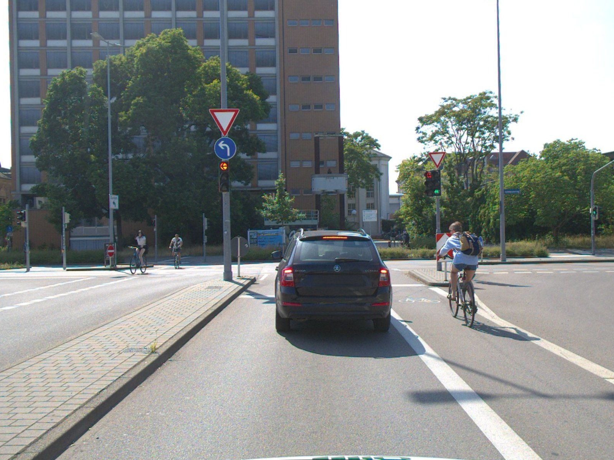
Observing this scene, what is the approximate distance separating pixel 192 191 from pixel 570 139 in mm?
32485

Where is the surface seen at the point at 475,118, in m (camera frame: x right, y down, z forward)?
(18.88, -11.89, 68.76)

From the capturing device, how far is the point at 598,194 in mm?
44582

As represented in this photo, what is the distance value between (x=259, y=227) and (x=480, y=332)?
54.2 meters

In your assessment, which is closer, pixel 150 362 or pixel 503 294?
pixel 150 362

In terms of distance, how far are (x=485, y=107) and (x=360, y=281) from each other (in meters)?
69.9

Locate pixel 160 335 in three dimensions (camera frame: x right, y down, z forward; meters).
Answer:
(-1.92, 1.32, 8.19)

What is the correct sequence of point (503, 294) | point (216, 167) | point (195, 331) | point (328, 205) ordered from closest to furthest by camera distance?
point (195, 331) → point (503, 294) → point (216, 167) → point (328, 205)

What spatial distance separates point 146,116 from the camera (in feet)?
174

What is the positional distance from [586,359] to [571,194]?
40404mm

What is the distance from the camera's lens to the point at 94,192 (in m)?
55.8

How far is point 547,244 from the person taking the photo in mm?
49360

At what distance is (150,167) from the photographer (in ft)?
181

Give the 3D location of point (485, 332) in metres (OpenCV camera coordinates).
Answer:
(2.63, 1.45, 9.06)

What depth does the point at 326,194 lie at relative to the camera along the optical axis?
70357mm

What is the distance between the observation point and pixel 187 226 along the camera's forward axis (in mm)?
60519

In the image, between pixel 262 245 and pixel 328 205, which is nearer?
pixel 262 245

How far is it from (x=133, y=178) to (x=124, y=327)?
151 ft

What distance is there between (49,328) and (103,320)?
35.0 inches

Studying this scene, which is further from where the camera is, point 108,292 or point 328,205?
point 328,205

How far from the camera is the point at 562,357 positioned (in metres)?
7.35

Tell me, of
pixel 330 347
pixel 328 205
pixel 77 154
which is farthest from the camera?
pixel 328 205

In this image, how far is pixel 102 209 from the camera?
6219 centimetres
